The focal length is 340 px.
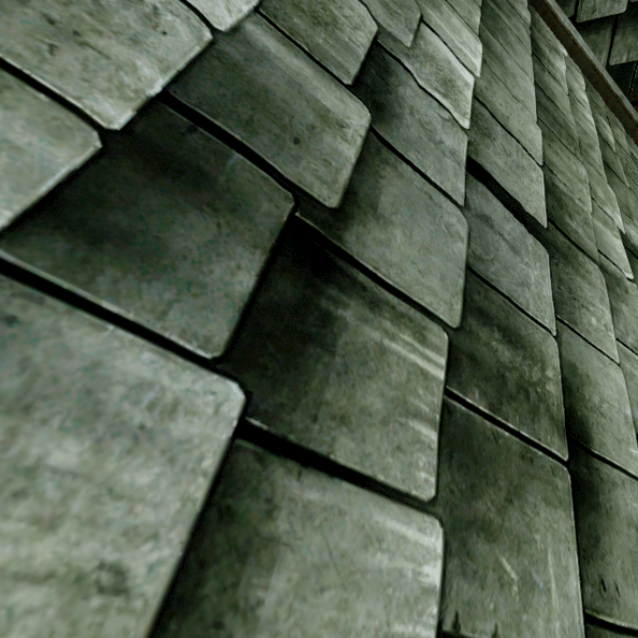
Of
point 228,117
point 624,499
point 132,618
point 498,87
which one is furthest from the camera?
point 498,87

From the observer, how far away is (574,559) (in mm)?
1358

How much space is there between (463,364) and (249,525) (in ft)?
3.31

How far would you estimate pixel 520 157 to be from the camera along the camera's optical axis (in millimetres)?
2567

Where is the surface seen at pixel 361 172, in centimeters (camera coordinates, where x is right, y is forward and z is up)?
(18, 145, 61)

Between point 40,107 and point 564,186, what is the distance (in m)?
3.48

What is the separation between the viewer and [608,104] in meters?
5.50

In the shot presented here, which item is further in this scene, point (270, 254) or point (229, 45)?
point (229, 45)

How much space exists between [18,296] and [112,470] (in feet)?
1.32

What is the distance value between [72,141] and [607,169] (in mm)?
5243

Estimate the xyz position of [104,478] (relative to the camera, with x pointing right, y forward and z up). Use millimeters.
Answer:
(-420, 662, -313)

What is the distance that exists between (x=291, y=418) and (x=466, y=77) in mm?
2811

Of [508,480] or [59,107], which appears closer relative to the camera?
[59,107]

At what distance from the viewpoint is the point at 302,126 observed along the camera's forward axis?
53.2 inches

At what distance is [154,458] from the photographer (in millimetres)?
715

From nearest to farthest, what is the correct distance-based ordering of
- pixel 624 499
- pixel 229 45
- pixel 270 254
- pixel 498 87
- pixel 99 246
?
pixel 99 246 < pixel 270 254 < pixel 229 45 < pixel 624 499 < pixel 498 87

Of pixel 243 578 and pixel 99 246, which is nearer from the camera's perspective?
pixel 243 578

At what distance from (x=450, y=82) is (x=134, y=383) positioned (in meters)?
2.66

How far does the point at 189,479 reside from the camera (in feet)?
2.41

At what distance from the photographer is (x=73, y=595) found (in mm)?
584

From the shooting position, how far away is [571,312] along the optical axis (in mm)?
2148

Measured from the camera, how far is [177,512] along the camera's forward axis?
2.31 feet

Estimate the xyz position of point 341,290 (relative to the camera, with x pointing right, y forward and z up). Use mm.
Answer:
(74, 1168, 95)
